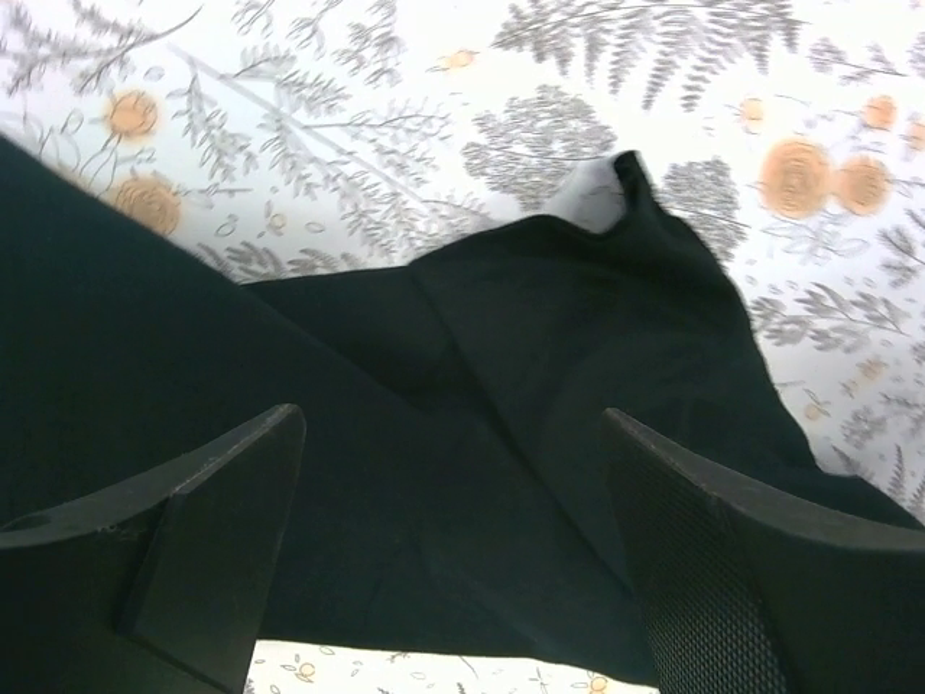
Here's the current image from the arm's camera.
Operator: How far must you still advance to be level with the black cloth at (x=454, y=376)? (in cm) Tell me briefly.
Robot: Around 8.4cm forward.
